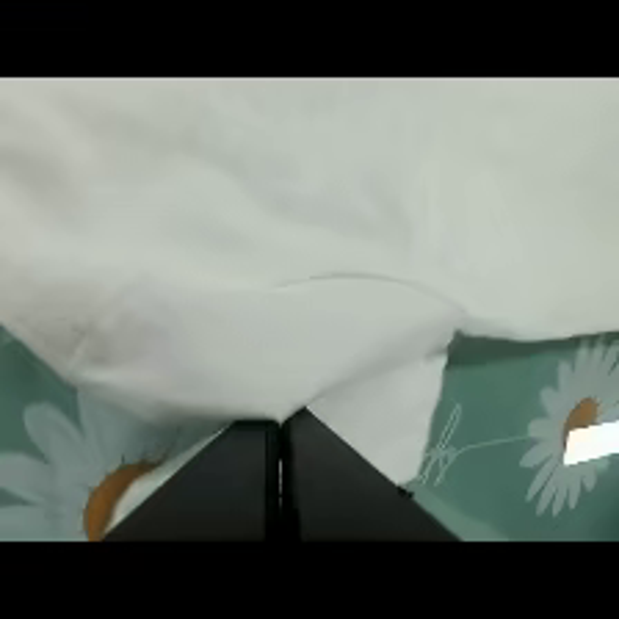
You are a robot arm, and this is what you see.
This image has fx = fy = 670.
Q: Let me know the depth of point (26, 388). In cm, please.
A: about 21.7cm
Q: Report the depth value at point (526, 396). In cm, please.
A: about 38.5cm
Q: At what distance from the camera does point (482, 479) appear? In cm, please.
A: about 37.9cm
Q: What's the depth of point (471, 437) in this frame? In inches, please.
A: about 14.3in
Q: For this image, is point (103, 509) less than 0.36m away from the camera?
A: yep
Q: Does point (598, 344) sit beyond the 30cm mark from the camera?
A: yep
